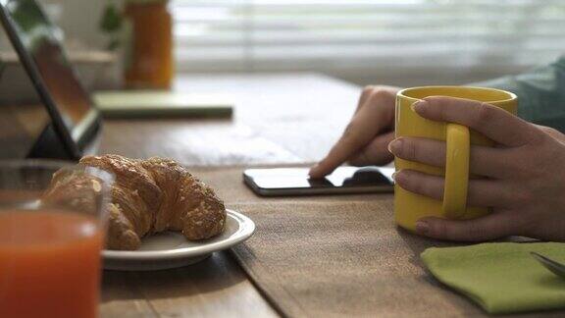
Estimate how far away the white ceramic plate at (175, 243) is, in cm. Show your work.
Opposite edges: (104, 268), (251, 219)
Physical size ≈ 10.8 cm
Size in the image = √((251 − 104)² + (268 − 219)²) = 155 px
Focal length ≈ 1350 px
Depth = focal length × physical size ÷ size in the image = 1350 × 10.8 ÷ 155 = 94.1 cm
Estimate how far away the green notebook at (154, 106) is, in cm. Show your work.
Opposite edges: (95, 104), (234, 104)
Physical size ≈ 17.4 cm
Size in the image = 234 − 95 = 139 px
Depth = focal length × physical size ÷ size in the image = 1350 × 17.4 ÷ 139 = 169.0 cm
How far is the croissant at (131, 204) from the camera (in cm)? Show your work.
Opposite edges: (46, 199), (220, 199)
Physical size ≈ 12.6 cm
Size in the image = 220 − 46 = 174 px
Depth = focal length × physical size ÷ size in the image = 1350 × 12.6 ÷ 174 = 97.8 cm
